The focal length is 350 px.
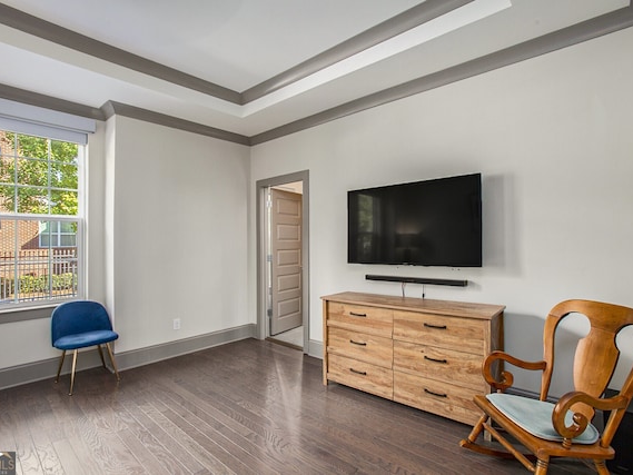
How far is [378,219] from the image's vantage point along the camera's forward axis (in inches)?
128

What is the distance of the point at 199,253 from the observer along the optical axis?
416cm

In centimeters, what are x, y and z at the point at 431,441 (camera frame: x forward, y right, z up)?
(228, 74, -131)

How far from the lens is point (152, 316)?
146 inches

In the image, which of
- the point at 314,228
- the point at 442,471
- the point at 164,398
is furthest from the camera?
the point at 314,228

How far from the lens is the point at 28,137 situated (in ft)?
10.5

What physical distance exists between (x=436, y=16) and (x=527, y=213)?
5.07ft

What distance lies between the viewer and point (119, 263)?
11.3 ft

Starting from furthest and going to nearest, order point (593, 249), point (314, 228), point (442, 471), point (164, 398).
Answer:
point (314, 228) → point (164, 398) → point (593, 249) → point (442, 471)

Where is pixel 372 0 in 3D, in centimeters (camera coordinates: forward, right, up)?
(242, 38, 163)

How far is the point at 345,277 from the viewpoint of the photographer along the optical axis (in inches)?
146

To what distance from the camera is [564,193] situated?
2492mm

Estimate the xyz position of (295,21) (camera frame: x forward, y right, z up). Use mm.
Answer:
(2605, -160, 1614)

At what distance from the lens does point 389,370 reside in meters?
2.77

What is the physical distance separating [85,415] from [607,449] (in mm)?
3178

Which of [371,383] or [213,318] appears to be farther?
[213,318]

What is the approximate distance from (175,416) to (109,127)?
114 inches

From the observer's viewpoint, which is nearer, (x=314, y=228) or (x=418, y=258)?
(x=418, y=258)

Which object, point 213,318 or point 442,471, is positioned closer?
point 442,471

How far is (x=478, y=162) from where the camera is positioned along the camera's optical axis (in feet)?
9.38

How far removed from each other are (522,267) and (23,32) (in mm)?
4014

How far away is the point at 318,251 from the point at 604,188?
2.48 meters

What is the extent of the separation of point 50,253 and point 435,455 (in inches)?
146
